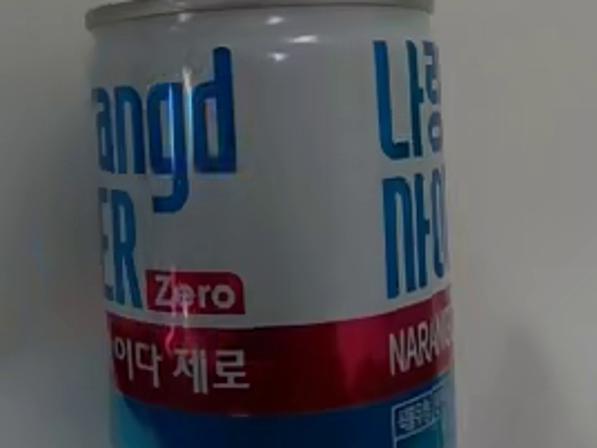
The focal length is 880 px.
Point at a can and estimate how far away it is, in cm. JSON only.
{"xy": [284, 397], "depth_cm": 11.2}
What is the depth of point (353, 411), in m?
0.11
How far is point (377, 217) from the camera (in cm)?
11.6
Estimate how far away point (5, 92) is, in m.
0.15
